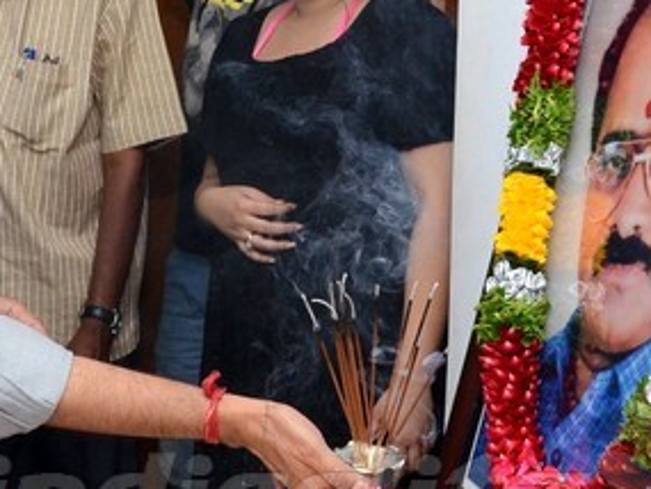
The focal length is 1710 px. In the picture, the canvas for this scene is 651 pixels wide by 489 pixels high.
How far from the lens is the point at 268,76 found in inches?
120

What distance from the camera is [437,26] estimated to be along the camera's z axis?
279 cm

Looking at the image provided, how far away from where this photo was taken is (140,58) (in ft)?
10.7

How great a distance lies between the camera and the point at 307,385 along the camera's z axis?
3019 mm

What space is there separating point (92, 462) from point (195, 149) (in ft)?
2.06

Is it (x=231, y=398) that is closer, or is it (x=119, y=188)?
(x=231, y=398)

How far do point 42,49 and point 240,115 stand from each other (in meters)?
0.41

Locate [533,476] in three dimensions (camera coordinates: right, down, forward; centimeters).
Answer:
(21, 23, 174)

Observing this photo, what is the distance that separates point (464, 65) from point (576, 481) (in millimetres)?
936

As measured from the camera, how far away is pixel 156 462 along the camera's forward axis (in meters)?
3.59

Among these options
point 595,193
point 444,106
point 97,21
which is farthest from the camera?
point 97,21

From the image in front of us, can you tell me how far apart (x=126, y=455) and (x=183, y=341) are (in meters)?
0.25

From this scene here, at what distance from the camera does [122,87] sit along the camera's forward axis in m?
3.26

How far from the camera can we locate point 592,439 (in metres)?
1.70

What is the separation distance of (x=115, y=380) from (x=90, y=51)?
4.78 ft

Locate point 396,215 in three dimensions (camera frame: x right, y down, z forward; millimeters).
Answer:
(114, -46, 2771)

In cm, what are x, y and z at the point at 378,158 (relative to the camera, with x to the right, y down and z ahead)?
(9, -14, 281)

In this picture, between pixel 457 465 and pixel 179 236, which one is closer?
pixel 457 465

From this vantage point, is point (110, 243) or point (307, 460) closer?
point (307, 460)

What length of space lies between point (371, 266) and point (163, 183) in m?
0.63

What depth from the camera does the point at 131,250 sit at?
3283 millimetres

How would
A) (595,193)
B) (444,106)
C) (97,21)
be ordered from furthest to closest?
(97,21), (444,106), (595,193)

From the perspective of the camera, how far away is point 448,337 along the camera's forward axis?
8.85 ft
